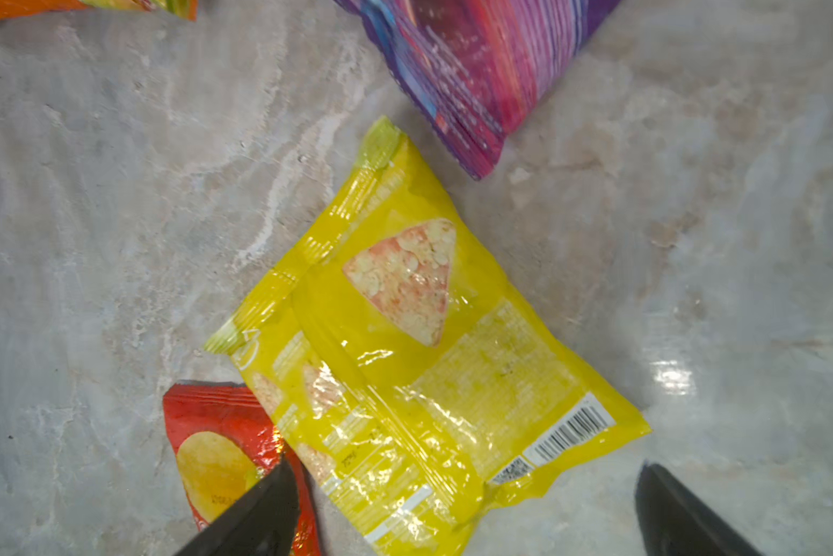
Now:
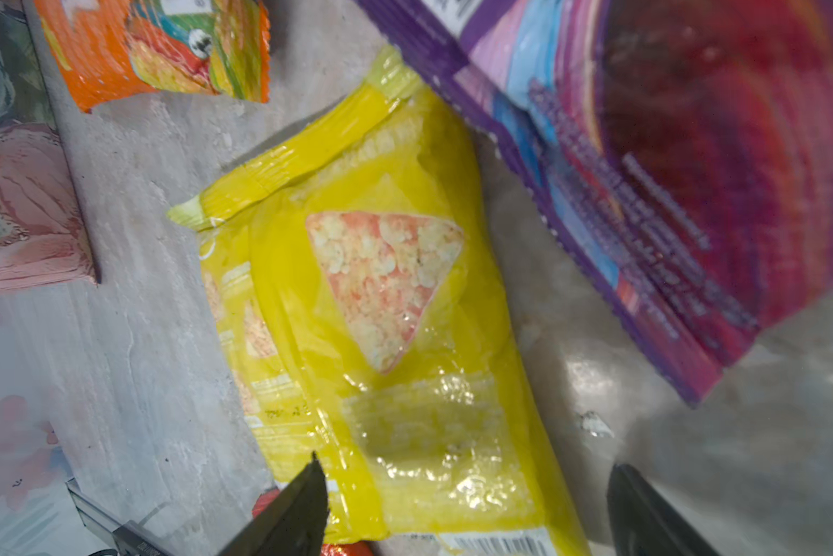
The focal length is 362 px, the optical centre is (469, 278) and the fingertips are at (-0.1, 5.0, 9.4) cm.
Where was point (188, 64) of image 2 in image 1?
out of view
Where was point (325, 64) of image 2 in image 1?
[245, 0]
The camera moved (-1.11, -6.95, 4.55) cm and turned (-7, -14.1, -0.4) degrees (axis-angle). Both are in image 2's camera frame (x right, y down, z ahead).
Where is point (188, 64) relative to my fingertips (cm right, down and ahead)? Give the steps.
In image 1: out of view, so can't triangulate
Depth by eye ≈ 11.6 cm
Right of the camera ≈ -9.0 cm
Down from the camera ≈ -6.5 cm
Offset = (right, down, depth) − fingertips = (-9.0, -6.5, 11.6) − (-0.1, 5.0, 9.4) = (-8.9, -11.5, 2.2) cm
Between the fingers? no
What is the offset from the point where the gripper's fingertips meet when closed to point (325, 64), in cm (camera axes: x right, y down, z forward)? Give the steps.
In image 1: (245, 0)
Lens distortion: small, but non-square pixels can throw off triangulation
Depth by eye ≈ 11.6 cm
Right of the camera ≈ -4.6 cm
Down from the camera ≈ -6.5 cm
Offset = (right, down, depth) − fingertips = (-4.6, -6.5, 11.6) − (-0.1, 5.0, 9.4) = (-4.5, -11.5, 2.2) cm
Between the fingers? no
